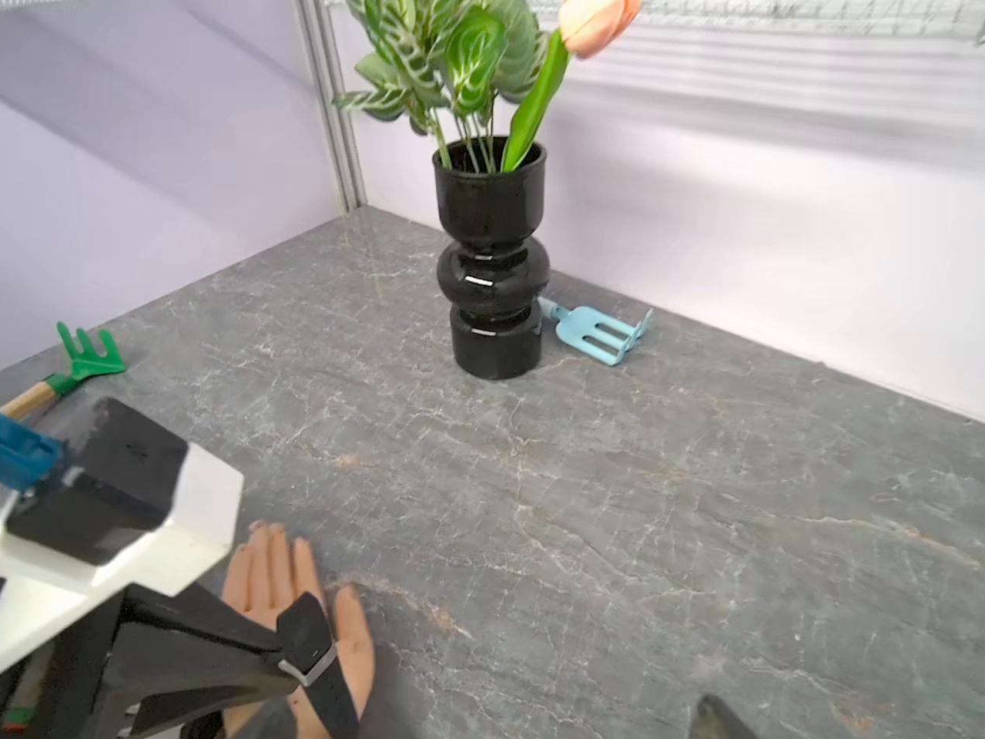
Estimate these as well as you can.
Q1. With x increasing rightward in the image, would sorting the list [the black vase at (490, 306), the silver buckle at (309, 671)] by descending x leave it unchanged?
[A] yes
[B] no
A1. [A] yes

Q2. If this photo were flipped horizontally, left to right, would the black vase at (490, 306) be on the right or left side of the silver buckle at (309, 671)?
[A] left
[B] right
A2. [A] left

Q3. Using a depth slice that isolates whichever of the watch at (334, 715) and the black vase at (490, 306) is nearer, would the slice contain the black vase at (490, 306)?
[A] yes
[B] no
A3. [B] no

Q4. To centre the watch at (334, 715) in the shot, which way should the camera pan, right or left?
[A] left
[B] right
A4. [A] left

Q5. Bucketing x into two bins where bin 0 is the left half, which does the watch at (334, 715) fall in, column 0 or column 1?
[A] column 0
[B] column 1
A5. [A] column 0

